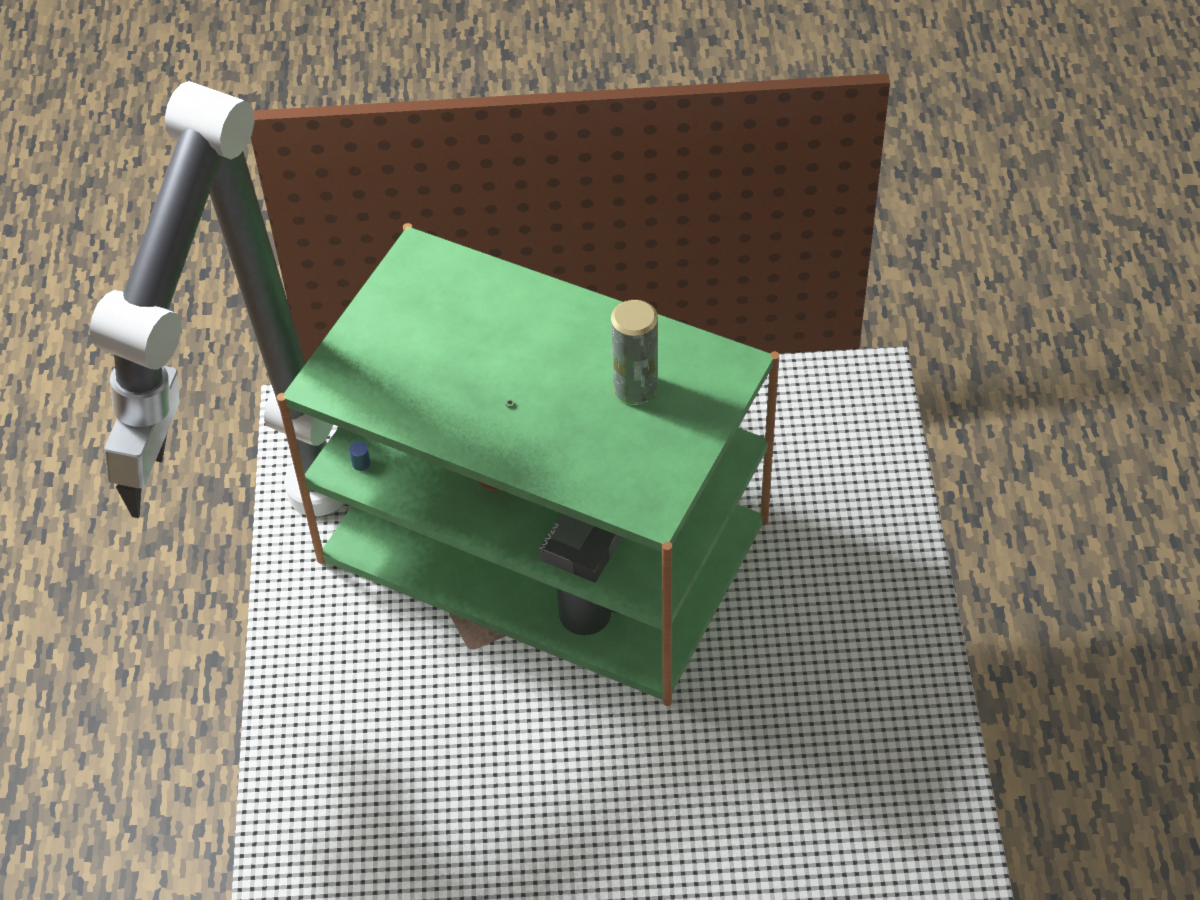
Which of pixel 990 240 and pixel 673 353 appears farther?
pixel 990 240

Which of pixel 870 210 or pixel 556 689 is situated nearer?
pixel 556 689

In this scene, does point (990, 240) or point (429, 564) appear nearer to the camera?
point (429, 564)

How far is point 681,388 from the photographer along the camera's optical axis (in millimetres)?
2409

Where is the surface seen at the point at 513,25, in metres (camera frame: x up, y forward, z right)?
(0.903, 4.327, -0.184)

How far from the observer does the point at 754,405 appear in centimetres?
283.3

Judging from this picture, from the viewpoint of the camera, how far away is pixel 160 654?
340.3cm

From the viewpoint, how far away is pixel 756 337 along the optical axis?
3.409 metres

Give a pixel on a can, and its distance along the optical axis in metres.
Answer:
[635,351], 2.313 metres

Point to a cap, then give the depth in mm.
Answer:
(359, 456), 2531 mm

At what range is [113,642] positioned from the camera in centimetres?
341.9

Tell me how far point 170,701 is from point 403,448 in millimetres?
1157

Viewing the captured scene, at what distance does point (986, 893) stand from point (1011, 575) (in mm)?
1137

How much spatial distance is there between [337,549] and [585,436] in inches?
18.82

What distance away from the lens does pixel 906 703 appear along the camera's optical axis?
2.540 metres

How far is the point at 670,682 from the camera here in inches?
98.55

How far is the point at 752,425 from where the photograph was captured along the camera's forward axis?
281.2cm

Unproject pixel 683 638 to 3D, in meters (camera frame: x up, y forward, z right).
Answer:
(-0.240, 2.586, 0.106)

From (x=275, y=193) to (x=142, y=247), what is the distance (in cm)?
95.9
